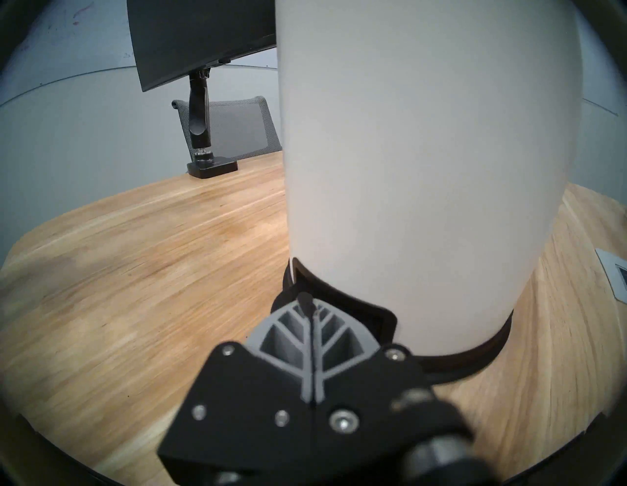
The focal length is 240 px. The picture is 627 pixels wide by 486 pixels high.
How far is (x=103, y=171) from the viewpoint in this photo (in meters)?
1.287

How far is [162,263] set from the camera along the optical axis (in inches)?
9.00

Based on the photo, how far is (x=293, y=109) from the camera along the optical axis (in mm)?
100

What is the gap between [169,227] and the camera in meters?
0.302

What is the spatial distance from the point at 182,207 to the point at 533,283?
0.452m

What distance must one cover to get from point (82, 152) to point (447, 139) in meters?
1.824

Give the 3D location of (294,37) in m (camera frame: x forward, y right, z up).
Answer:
(0.084, -0.006, 0.079)

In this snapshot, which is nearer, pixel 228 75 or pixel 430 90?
pixel 430 90

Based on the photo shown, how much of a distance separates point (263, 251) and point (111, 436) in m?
0.189

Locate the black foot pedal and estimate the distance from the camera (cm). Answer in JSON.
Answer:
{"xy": [372, 315], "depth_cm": 11.3}

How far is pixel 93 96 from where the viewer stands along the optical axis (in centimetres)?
109.7

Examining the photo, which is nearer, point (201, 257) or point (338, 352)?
point (338, 352)

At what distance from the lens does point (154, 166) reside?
1.539 metres

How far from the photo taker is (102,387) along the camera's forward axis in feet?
0.375

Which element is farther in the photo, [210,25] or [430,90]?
[210,25]

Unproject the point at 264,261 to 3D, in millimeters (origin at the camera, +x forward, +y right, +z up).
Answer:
(230, -44, -22)

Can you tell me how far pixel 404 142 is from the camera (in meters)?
0.074

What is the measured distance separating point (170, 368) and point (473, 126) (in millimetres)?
188
